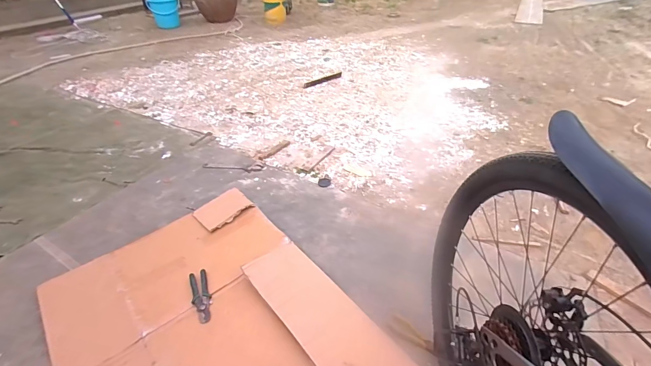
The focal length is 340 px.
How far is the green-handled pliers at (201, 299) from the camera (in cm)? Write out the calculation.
Opposite edges: (200, 270), (205, 323)
Real span across the line of sight ≈ 15.9 cm
Span in pixels = √((205 - 200)² + (323 - 270)²) = 53 px
Distance from the camera = focal length × real span / span in pixels = 340 × 15.9 / 53 = 102.0 cm
